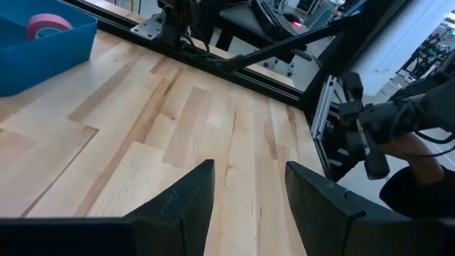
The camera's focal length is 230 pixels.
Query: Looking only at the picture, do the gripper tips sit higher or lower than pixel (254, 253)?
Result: higher
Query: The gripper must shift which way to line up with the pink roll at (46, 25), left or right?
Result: left
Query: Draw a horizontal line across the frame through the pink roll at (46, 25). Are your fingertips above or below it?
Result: below
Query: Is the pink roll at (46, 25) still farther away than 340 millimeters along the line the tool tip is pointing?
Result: no
